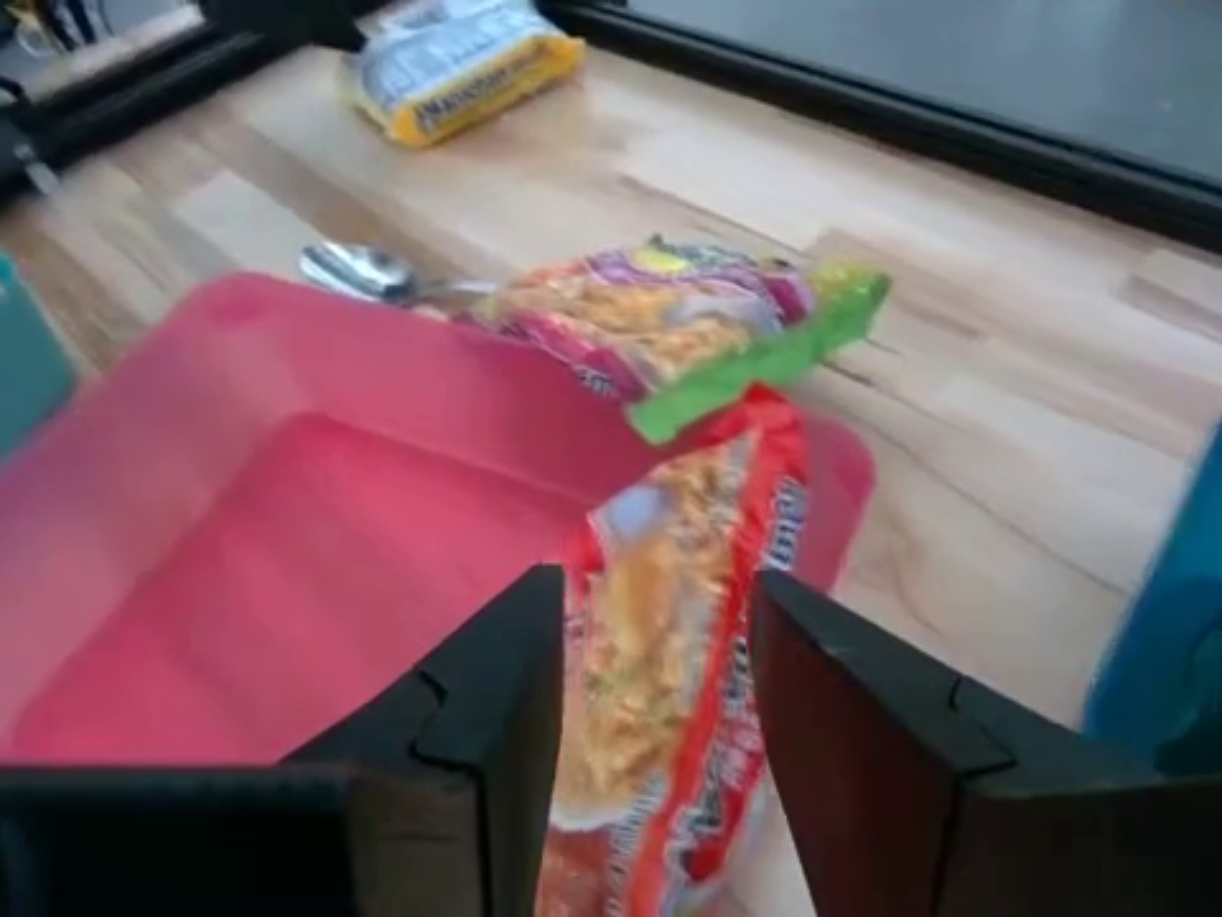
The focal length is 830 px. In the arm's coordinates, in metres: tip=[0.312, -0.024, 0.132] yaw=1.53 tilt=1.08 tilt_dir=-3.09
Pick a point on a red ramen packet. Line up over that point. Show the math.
Red ramen packet: at (660, 767)
Going straight down, the gripper lands at: (690, 748)
Offset right in the picture ~ -0.006 m
Offset up in the picture ~ -0.002 m
Picture right, in the arm's axes = (cos(yaw), sin(yaw)) = (cos(1.53), sin(1.53)) = (0.041, 0.999)
Picture up, in the arm's axes = (-sin(yaw), cos(yaw)) = (-0.999, 0.041)
Move = offset right * picture right + offset up * picture up = -0.006 * (0.041, 0.999) + (-0.002) * (-0.999, 0.041) = (0.002, -0.006) m
Goal = tip + move = (0.312, -0.024) + (0.002, -0.006) = (0.314, -0.030) m
Distance to move = sqrt(0.002**2 + (-0.006)**2) = 0.006 m
Lined up before moving (within 0.02 m)? 0.006 < 0.02, so yes
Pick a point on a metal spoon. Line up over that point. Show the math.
Metal spoon: at (360, 271)
Going straight down, the gripper lands at: (690, 748)
Offset right in the picture ~ -0.138 m
Offset up in the picture ~ 0.260 m
Picture right, in the arm's axes = (cos(yaw), sin(yaw)) = (cos(1.53), sin(1.53)) = (0.041, 0.999)
Picture up, in the arm's axes = (-sin(yaw), cos(yaw)) = (-0.999, 0.041)
Move = offset right * picture right + offset up * picture up = -0.138 * (0.041, 0.999) + 0.260 * (-0.999, 0.041) = (-0.265, -0.127) m
Goal = tip + move = (0.312, -0.024) + (-0.265, -0.127) = (0.047, -0.151) m
Distance to move = sqrt((-0.265)**2 + (-0.127)**2) = 0.294 m
Lined up before moving (within 0.02 m)? 0.294 >= 0.02, so no
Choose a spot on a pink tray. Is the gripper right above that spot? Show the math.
Pink tray: at (332, 459)
Going straight down, the gripper lands at: (690, 748)
Offset right in the picture ~ -0.141 m
Offset up in the picture ~ 0.164 m
Picture right, in the arm's axes = (cos(yaw), sin(yaw)) = (cos(1.53), sin(1.53)) = (0.041, 0.999)
Picture up, in the arm's axes = (-sin(yaw), cos(yaw)) = (-0.999, 0.041)
Move = offset right * picture right + offset up * picture up = -0.141 * (0.041, 0.999) + 0.164 * (-0.999, 0.041) = (-0.170, -0.134) m
Goal = tip + move = (0.312, -0.024) + (-0.170, -0.134) = (0.142, -0.158) m
Distance to move = sqrt((-0.170)**2 + (-0.134)**2) = 0.216 m
Lined up (within 0.02 m)? 0.216 >= 0.02, so no
